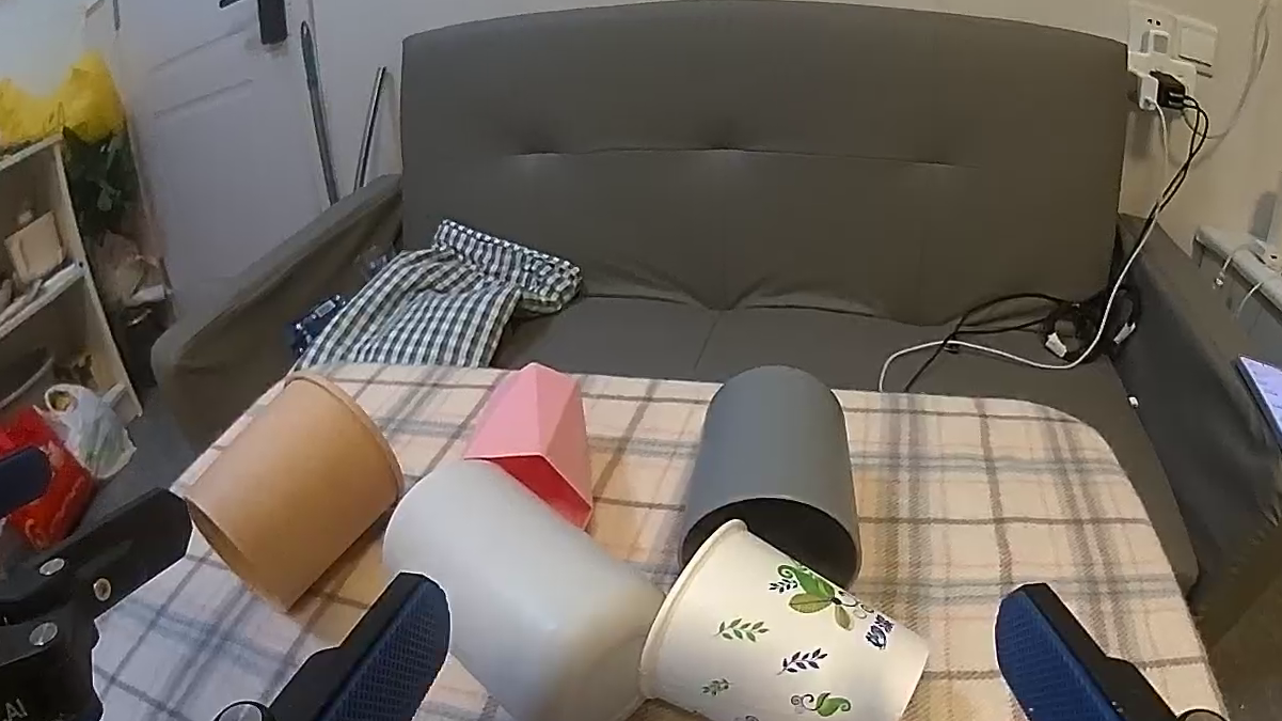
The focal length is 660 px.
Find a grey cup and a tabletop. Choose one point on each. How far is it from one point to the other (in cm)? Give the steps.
Grey cup: at (775, 455), depth ≈ 25.1 cm
Tabletop: at (994, 487), depth ≈ 32.9 cm
Gap in the image plane ≈ 12.7 cm
Depth gap = 32.9 - 25.1 = 7.8 cm
Distance = √(gap in the image plane² + depth gap²) = √(12.7² + 7.8²) = 14.9 cm
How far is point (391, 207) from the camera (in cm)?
102.2
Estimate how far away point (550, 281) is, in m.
0.945
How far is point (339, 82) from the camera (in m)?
1.045
